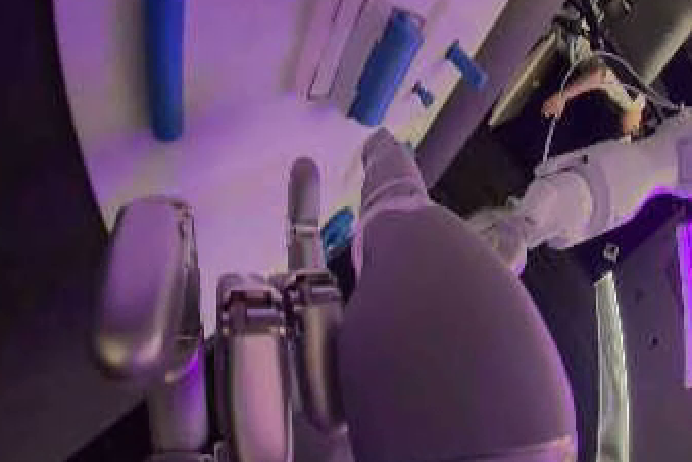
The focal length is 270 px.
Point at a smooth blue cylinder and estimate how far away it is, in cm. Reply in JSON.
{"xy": [392, 54], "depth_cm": 14.1}
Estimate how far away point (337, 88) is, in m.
0.155
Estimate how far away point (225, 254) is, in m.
0.210
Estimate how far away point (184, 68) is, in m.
0.092
